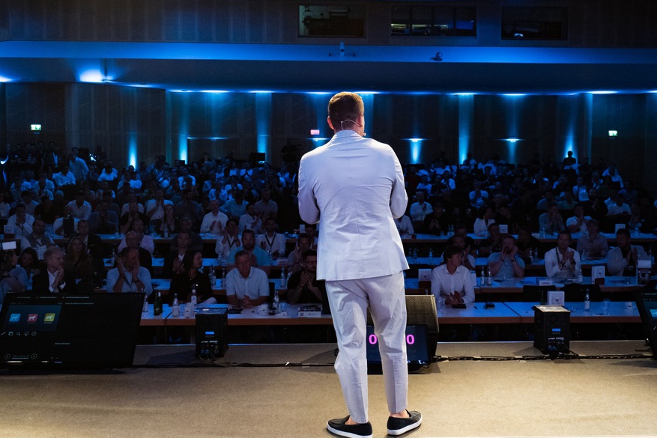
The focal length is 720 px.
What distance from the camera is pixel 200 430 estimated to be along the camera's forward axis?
3053 millimetres

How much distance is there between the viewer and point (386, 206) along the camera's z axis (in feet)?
9.61

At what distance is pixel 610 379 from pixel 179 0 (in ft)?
45.2

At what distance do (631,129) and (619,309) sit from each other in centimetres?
1625

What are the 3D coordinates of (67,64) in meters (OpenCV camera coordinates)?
(-5.67, -3.37, 15.71)

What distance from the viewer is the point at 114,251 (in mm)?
8680

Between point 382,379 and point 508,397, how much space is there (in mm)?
668

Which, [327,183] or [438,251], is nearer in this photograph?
[327,183]

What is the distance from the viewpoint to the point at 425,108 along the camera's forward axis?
21.8m

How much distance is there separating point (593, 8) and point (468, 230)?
7.77 metres

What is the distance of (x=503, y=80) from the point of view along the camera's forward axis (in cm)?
1734

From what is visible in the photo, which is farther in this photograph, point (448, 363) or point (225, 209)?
point (225, 209)

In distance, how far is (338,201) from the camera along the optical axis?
2886 millimetres

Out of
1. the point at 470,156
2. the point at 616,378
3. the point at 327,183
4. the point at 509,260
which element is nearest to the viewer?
the point at 327,183

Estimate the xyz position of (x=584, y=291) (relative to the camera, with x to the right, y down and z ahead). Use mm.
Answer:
(2184, 619, 6053)

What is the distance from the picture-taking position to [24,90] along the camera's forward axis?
1810 centimetres

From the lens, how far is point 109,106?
18627mm

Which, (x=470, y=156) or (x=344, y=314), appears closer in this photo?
(x=344, y=314)

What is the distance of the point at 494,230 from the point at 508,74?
31.1 ft

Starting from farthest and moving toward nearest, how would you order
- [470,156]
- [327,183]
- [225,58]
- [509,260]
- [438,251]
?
[470,156], [225,58], [438,251], [509,260], [327,183]

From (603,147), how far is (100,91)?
45.2 ft

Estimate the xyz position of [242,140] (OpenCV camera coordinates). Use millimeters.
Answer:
(-2619, -2400, 21920)

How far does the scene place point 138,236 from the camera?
793cm
